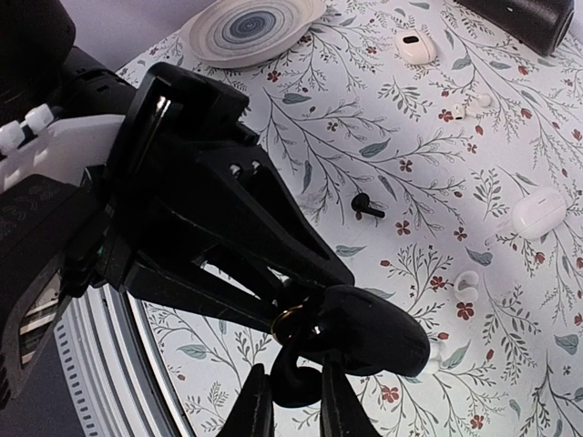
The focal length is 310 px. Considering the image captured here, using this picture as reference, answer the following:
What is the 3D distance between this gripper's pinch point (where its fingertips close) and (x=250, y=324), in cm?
3.1

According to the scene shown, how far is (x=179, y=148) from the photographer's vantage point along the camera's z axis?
9.2cm

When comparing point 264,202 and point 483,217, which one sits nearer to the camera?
point 264,202

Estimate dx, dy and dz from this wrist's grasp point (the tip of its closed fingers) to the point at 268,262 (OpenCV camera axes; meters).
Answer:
(-0.010, -0.037, 0.011)

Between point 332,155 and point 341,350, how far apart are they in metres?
0.241

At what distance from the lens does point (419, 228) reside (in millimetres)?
263

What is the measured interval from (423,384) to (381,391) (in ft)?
0.119

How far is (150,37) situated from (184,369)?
0.562 metres

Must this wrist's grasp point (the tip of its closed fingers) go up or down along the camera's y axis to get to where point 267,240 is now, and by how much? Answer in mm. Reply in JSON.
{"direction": "up", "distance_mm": 44}

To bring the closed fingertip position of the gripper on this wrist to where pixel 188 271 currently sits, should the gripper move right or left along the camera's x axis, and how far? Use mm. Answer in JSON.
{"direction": "left", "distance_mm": 41}

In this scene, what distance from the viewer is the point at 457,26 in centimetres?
32.7

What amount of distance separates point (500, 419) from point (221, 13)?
623 mm

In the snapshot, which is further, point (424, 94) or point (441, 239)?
point (424, 94)

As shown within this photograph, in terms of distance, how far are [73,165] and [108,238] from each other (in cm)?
3.5

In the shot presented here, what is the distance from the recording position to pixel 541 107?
268mm

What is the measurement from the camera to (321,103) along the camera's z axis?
0.327 meters

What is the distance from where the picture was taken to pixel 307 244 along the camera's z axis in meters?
0.123

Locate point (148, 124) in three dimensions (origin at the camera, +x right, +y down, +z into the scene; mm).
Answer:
(-48, -31, 93)

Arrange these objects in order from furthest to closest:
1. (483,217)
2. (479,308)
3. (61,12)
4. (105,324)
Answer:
(105,324) → (483,217) → (479,308) → (61,12)

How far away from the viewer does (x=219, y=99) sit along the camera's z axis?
10.8 cm

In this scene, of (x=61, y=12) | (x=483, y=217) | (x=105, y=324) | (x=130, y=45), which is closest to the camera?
(x=61, y=12)

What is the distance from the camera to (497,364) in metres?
0.208

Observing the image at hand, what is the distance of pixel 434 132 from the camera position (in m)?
0.288

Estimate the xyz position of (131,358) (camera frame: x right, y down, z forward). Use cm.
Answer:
(-17.4, 15.4, 28.2)

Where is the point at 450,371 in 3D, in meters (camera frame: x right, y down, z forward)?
(0.134, 0.132, 0.217)

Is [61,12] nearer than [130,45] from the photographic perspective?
Yes

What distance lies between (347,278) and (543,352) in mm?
243
